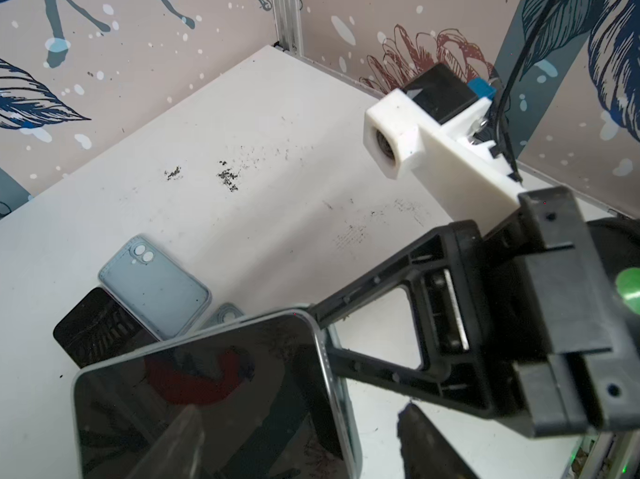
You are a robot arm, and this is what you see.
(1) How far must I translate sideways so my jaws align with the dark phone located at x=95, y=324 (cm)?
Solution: Best guess: 23.9 centimeters to the left.
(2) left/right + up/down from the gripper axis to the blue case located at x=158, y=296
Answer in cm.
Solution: Go 17.2 centimeters to the left and 14.6 centimeters down.
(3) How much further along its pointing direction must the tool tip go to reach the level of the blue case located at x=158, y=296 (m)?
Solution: 0.257 meters more.
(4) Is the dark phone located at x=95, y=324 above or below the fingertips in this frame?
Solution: In the frame, the dark phone located at x=95, y=324 is above the fingertips.
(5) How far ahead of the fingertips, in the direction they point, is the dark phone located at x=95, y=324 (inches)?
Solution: It's 9.0 inches.
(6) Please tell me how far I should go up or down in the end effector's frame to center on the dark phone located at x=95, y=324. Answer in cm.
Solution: The gripper should go 16.3 centimeters down.
